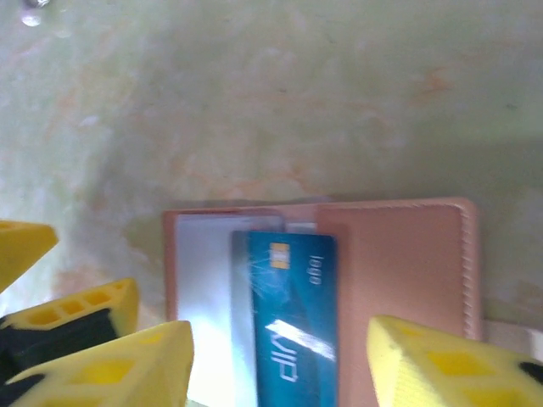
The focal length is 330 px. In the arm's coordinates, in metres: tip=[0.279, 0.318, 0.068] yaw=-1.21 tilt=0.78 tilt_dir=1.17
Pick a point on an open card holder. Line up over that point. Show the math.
Open card holder: at (399, 254)
Spot straight below the gripper: (352, 299)
Gap right in the image: about 0.019 m
Gap up in the image: about 0.019 m
Image right, in the arm's axes = (cos(yaw), sin(yaw)) = (cos(-1.21), sin(-1.21)) = (0.353, -0.936)
Image up, in the arm's axes = (-sin(yaw), cos(yaw)) = (0.936, 0.353)
Move = gap right * image right + gap up * image up = 0.019 * (0.353, -0.936) + 0.019 * (0.936, 0.353) = (0.024, -0.011) m
New position = tip + move = (0.279, 0.318) + (0.024, -0.011) = (0.303, 0.307) m
Length of the move = sqrt(0.024^2 + (-0.011)^2) = 0.026 m
Lined up already (within 0.02 m)? 0.026 >= 0.02, so no
